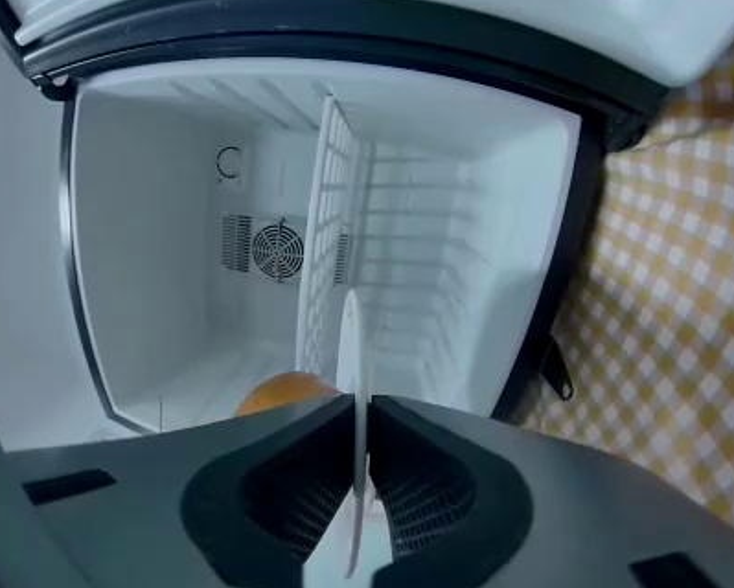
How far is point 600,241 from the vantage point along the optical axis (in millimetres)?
173

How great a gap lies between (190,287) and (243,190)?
6.61 inches

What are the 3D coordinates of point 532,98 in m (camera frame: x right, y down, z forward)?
(0.105, -0.121, 0.135)

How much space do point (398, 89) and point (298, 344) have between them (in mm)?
222

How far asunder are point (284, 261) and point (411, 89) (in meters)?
0.305

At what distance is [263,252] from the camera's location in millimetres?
396

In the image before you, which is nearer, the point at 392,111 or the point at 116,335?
the point at 392,111

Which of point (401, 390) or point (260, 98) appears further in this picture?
point (401, 390)

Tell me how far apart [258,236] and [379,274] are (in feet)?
0.621

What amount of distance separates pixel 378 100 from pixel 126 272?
1.064 feet

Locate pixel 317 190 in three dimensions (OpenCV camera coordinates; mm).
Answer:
(-38, -79, 201)

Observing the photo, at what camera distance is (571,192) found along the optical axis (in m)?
0.164

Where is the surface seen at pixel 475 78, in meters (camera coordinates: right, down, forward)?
(0.064, -0.124, 0.128)

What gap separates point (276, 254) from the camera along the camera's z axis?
39.5 centimetres

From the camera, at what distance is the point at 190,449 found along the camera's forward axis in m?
0.061

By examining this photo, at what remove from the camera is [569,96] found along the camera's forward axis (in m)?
0.116

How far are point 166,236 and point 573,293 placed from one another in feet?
1.479

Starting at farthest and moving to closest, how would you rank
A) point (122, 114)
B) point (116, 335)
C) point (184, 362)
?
point (184, 362) > point (116, 335) > point (122, 114)

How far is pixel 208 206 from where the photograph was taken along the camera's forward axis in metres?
0.369

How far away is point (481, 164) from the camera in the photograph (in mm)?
297

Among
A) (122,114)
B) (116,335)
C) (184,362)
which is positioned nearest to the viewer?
(122,114)

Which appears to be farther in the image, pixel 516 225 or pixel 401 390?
pixel 401 390

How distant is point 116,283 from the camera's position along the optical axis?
252mm
